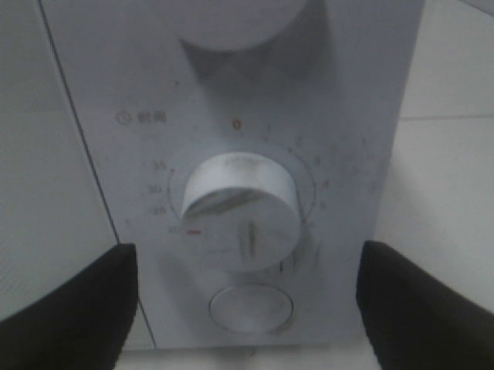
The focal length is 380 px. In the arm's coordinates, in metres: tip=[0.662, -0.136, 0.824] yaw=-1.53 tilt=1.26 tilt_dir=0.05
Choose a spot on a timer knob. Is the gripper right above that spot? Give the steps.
Timer knob: pixel (238, 212)
Spot straight below the gripper: (247, 270)
Offset right in the picture ≈ -0.002 m
Offset up in the picture ≈ 0.004 m
Picture right, in the arm's axes = (cos(yaw), sin(yaw)) = (cos(-1.53), sin(-1.53)) = (0.041, -0.999)
Picture up, in the arm's axes = (-sin(yaw), cos(yaw)) = (0.999, 0.041)
Move = offset right · picture right + offset up · picture up = -0.002 · (0.041, -0.999) + 0.004 · (0.999, 0.041) = (0.004, 0.002) m
New position = tip + move = (0.662, -0.136) + (0.004, 0.002) = (0.666, -0.134) m
Distance to move = √(0.004² + 0.002²) = 0.004 m
Lined up (within 0.02 m)? 0.004 < 0.02, so yes
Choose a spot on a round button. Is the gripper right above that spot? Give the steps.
Round button: pixel (252, 307)
Spot straight below the gripper: (247, 270)
Offset right in the picture ≈ 0.002 m
Offset up in the picture ≈ 0.017 m (as if seen from straight overhead; perspective puts the point's pixel below the landing spot)
Picture right, in the arm's axes = (cos(yaw), sin(yaw)) = (cos(-1.53), sin(-1.53)) = (0.041, -0.999)
Picture up, in the arm's axes = (-sin(yaw), cos(yaw)) = (0.999, 0.041)
Move = offset right · picture right + offset up · picture up = 0.002 · (0.041, -0.999) + 0.017 · (0.999, 0.041) = (0.017, -0.001) m
New position = tip + move = (0.662, -0.136) + (0.017, -0.001) = (0.679, -0.137) m
Distance to move = √(0.017² + (-0.001)²) = 0.017 m
Lined up (within 0.02 m)? 0.017 < 0.02, so yes
